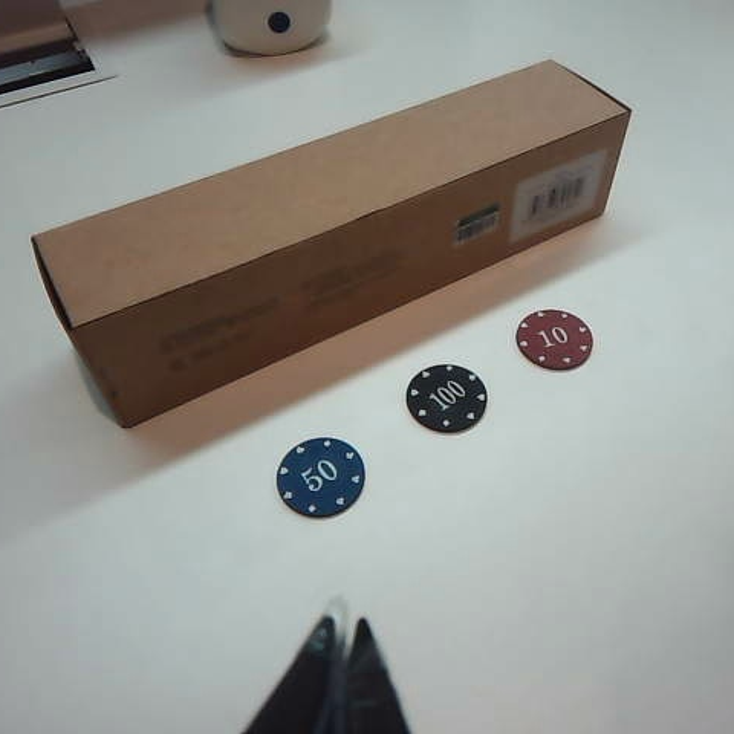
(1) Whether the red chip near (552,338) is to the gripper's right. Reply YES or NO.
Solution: YES
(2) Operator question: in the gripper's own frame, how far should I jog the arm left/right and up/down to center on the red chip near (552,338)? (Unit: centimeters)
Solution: 8.0 to the right; 7.7 down
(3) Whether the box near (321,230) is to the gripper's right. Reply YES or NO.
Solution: NO
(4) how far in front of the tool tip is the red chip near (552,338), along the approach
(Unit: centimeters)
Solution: 25.1
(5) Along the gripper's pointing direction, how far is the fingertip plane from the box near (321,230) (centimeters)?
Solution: 22.8
